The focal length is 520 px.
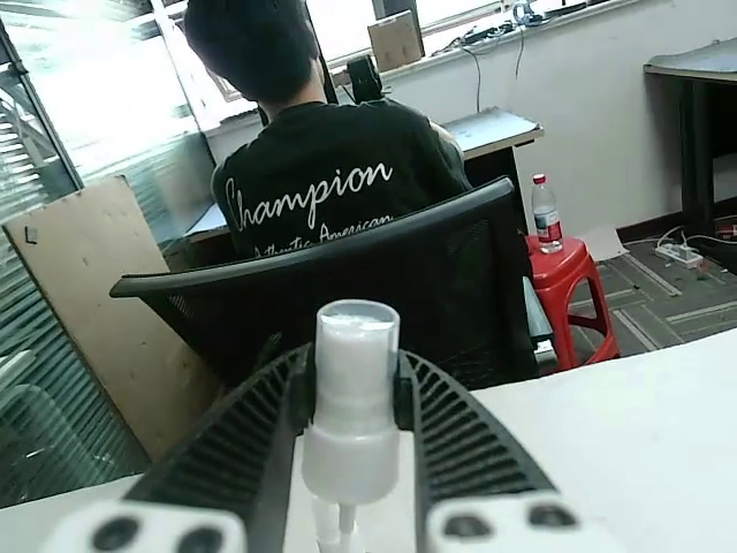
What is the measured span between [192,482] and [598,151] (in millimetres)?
2337

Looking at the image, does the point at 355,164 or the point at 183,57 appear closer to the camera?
the point at 355,164

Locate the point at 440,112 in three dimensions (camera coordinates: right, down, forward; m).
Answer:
(0.248, -0.666, 2.100)

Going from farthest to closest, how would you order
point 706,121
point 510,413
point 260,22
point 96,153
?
point 706,121, point 96,153, point 260,22, point 510,413

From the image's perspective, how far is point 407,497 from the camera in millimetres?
439

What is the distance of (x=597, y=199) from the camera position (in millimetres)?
2242

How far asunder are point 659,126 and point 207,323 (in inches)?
82.92

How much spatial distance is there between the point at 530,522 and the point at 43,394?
3.994 ft

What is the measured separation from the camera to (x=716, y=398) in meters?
0.430

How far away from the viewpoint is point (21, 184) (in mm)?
1132

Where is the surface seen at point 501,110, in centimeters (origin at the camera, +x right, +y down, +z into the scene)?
(47.4, -64.8, 201.6)

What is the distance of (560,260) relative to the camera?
1456 millimetres

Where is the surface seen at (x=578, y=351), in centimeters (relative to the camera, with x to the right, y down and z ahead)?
(66.2, 24.8, 172.6)

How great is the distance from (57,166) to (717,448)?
1.413m

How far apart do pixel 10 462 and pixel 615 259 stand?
216.2 centimetres

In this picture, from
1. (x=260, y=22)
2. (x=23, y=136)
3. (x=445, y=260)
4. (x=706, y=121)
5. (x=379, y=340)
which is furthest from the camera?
(x=706, y=121)

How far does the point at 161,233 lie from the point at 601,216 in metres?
1.785

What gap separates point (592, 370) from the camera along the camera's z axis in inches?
19.79

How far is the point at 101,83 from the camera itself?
1.553 meters

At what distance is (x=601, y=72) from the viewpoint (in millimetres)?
2042

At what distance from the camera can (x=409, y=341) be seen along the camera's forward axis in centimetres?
68.0

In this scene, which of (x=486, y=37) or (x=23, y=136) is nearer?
(x=23, y=136)

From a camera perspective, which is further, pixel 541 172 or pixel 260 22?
pixel 541 172
